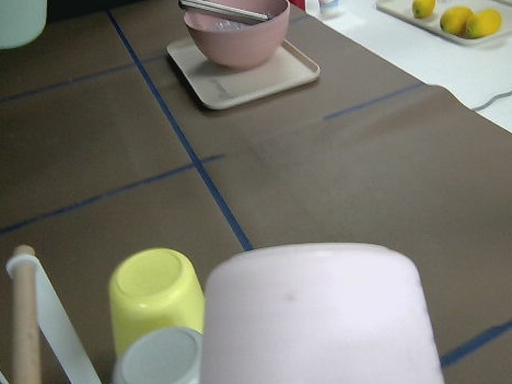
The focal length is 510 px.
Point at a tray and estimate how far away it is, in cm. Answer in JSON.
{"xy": [221, 86], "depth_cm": 90.0}
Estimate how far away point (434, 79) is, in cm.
105.6
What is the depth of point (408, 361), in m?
0.105
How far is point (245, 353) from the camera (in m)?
0.107
